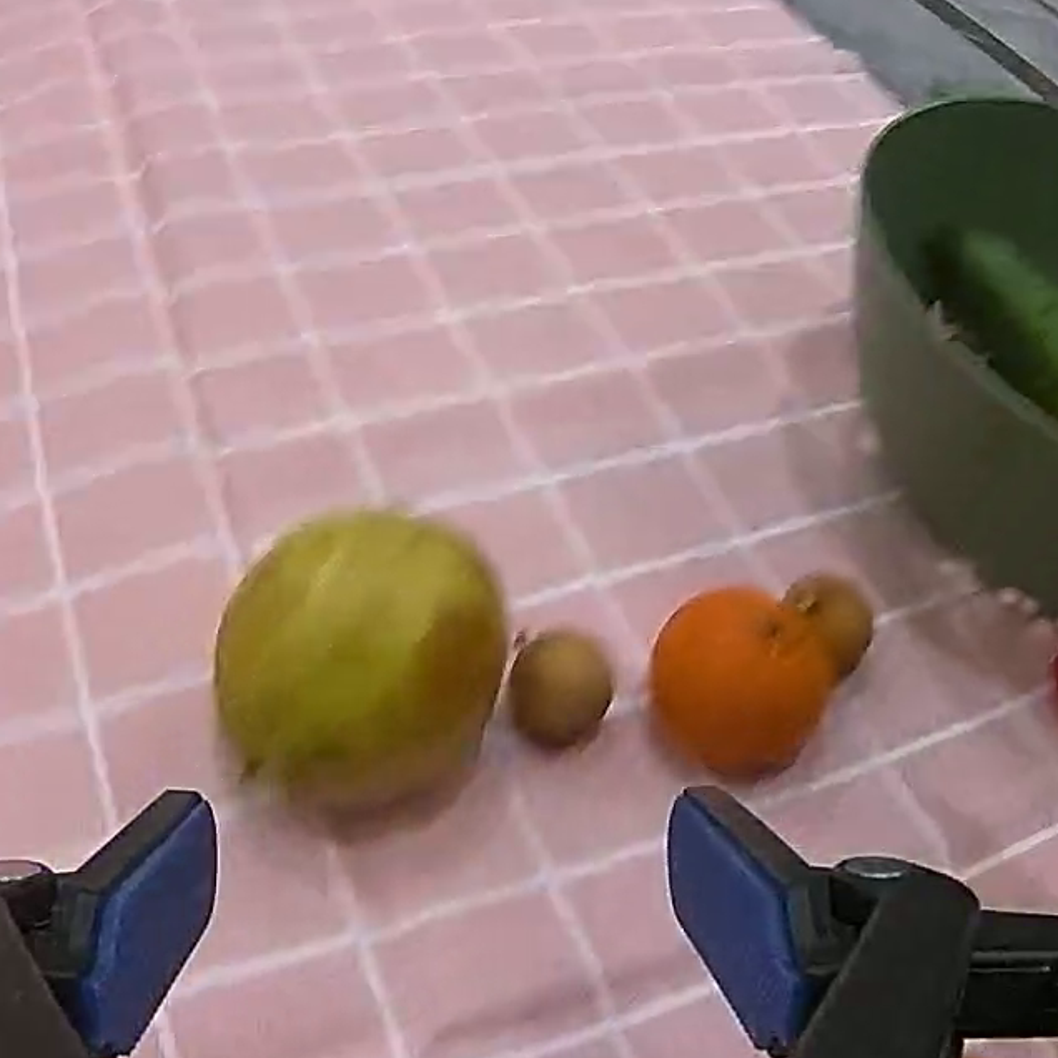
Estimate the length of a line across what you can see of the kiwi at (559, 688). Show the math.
True size ≈ 3.1 cm
Edge pixels: (544, 751), (574, 629)
Size in the image = √((574 − 544)² + (751 − 629)²) = 126 px
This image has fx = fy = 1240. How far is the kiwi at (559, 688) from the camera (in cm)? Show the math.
Distance from the camera = focal length × true size / size in the image = 1240 × 3.1 / 126 = 30.5 cm
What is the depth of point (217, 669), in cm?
26.7
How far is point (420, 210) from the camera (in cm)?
45.2
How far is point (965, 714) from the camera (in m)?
0.317
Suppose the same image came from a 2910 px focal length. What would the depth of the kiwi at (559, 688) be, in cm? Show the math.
Distance from the camera = focal length × true size / size in the image = 2910 × 3.1 / 126 = 71.6 cm
